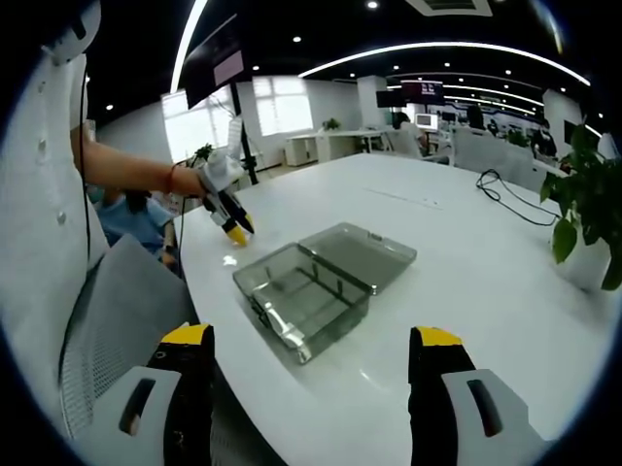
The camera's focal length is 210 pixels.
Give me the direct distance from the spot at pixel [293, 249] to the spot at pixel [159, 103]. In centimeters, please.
543.9 centimeters
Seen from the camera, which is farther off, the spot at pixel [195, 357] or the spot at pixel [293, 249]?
the spot at pixel [293, 249]
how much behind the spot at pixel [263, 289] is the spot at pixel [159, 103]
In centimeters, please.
270.8 centimeters
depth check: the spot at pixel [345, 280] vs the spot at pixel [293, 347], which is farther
the spot at pixel [345, 280]
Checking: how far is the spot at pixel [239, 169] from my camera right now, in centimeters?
38.7 centimeters
